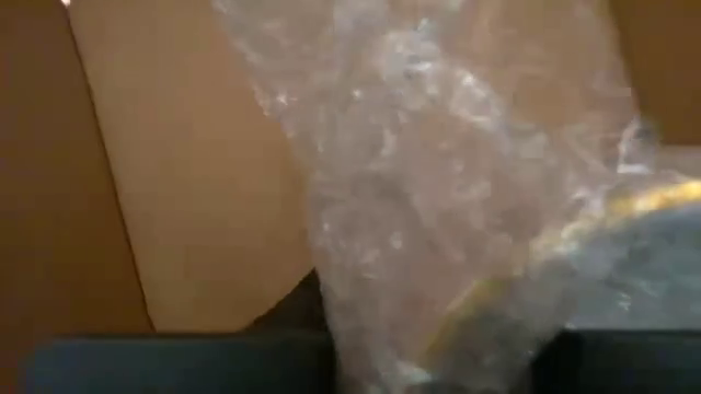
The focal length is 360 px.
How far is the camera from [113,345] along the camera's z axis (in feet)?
0.11

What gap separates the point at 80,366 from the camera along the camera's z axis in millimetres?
34

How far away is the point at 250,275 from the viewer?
17.1 centimetres

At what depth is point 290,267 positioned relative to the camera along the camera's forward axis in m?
0.17

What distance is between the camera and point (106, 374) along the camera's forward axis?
0.112 feet

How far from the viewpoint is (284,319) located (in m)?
0.06

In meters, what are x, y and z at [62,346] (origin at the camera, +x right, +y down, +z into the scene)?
(-0.027, 0.014, 0.032)

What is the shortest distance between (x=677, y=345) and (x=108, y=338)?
5.5 centimetres

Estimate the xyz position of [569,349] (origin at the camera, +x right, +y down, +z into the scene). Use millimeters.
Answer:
(25, 17, 40)

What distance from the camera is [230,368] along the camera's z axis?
0.112ft

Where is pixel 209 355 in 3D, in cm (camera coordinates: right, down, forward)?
(-1.3, 1.5, 3.4)

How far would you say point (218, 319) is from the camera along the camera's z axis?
6.81 inches

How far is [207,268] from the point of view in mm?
173
